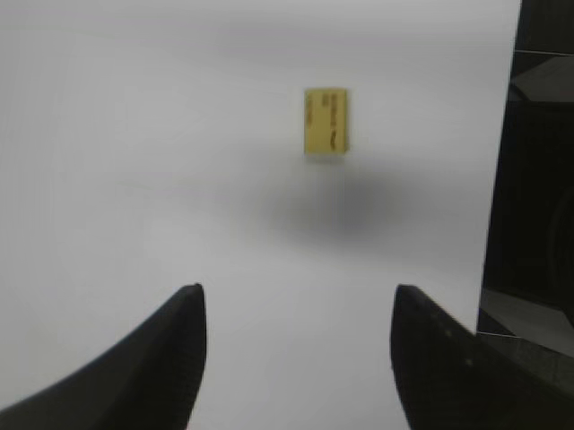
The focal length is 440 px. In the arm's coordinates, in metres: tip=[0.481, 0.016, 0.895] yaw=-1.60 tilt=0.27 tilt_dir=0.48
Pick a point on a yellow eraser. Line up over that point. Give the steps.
Yellow eraser: pixel (326, 103)
Where the gripper would land: (321, 236)
Gap right in the picture: about 0.001 m
Gap up in the picture: about 0.069 m
Picture right, in the arm's axes = (cos(yaw), sin(yaw)) = (cos(-1.60), sin(-1.60)) = (-0.029, -1.000)
Picture up, in the arm's axes = (-sin(yaw), cos(yaw)) = (1.000, -0.029)
Move = gap right * picture right + gap up * picture up = 0.001 * (-0.029, -1.000) + 0.069 * (1.000, -0.029) = (0.069, -0.003) m
Goal = tip + move = (0.481, 0.016) + (0.069, -0.003) = (0.550, 0.013) m
Distance to move = sqrt(0.069^2 + (-0.003)^2) = 0.069 m
Lined up before moving (within 0.02 m)? 0.069 >= 0.02, so no
